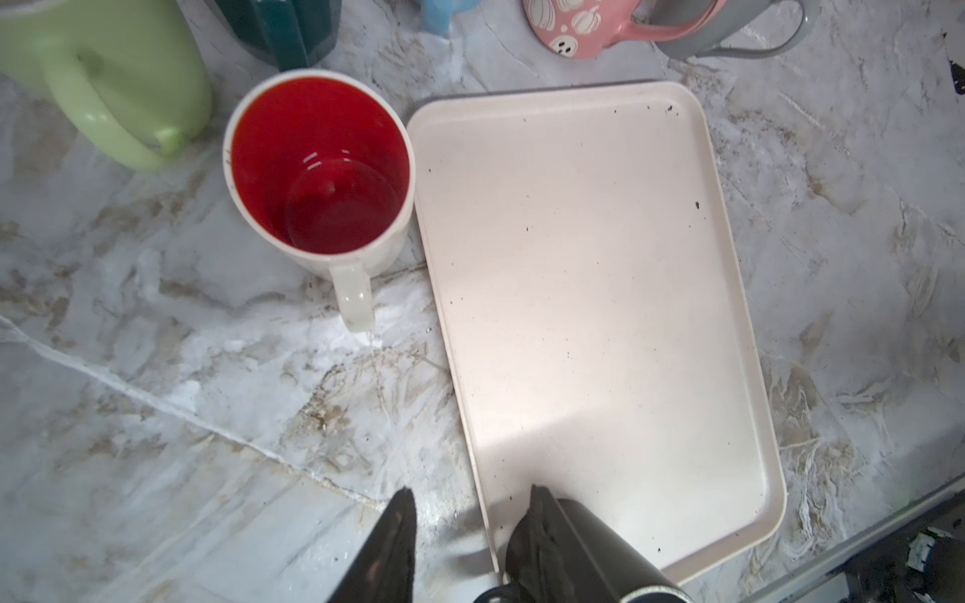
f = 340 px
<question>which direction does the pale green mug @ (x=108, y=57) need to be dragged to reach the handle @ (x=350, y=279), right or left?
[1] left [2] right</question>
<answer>[2]</answer>
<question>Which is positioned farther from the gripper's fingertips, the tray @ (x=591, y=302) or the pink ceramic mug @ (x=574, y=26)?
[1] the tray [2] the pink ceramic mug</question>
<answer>[2]</answer>
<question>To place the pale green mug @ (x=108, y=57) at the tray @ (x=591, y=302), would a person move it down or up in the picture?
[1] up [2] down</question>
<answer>[2]</answer>
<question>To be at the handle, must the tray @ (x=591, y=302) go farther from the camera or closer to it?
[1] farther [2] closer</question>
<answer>[2]</answer>
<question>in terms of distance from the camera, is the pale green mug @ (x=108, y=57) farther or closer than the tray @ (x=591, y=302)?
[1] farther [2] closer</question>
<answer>[2]</answer>
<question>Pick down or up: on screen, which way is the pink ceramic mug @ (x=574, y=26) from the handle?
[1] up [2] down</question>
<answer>[1]</answer>
